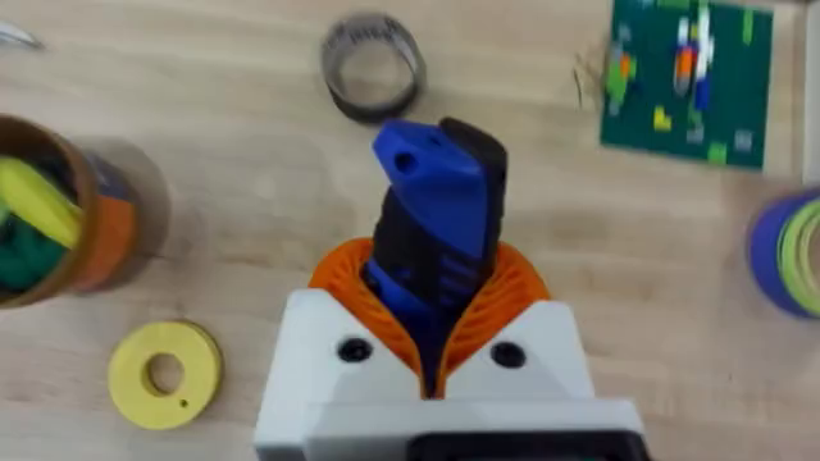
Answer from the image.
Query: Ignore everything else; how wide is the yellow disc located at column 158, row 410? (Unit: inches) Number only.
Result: 3.6
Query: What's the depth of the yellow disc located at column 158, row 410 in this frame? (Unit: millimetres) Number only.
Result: 394
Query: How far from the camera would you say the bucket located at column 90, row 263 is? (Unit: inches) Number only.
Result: 13.8
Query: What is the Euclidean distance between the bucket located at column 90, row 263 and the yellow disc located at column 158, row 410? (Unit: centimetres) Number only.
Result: 13.8
